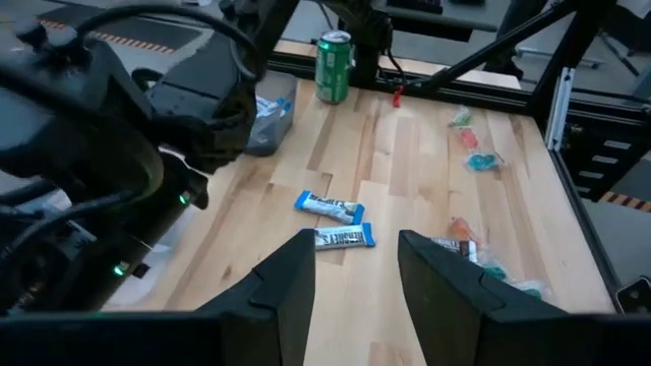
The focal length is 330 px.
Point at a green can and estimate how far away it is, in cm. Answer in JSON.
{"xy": [333, 46], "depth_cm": 56.9}
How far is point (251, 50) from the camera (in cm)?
27.1
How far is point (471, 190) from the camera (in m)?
0.502
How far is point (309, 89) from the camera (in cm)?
68.2
